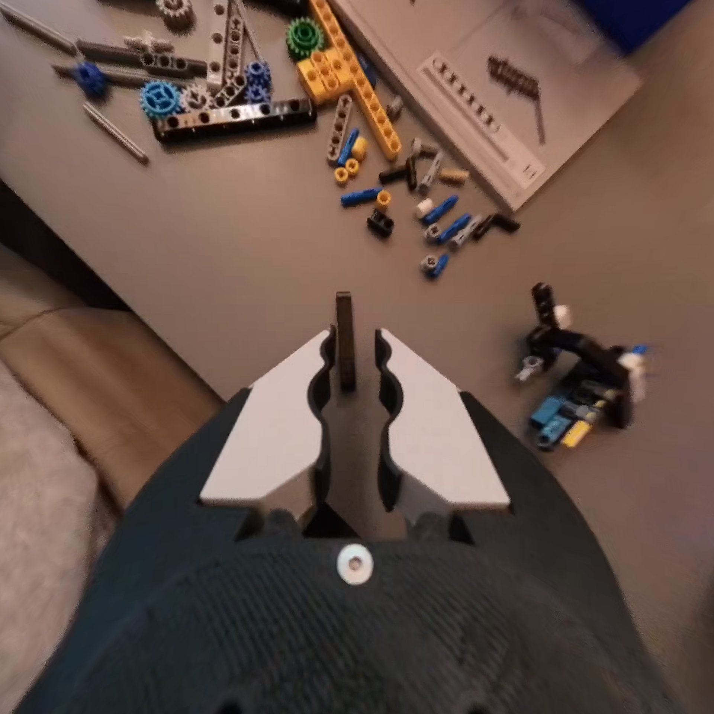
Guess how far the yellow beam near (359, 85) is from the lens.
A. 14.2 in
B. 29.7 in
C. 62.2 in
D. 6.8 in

D.

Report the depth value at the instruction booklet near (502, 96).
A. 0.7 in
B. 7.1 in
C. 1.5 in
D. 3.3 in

B.

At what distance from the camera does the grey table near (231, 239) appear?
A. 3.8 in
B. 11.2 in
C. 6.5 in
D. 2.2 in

C.

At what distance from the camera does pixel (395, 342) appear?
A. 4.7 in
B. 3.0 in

A.

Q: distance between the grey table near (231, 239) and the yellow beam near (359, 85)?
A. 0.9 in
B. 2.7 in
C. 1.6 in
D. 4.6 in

D.

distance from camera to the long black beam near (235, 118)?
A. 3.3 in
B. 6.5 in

B.

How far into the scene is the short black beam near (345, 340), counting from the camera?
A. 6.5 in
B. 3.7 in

A.

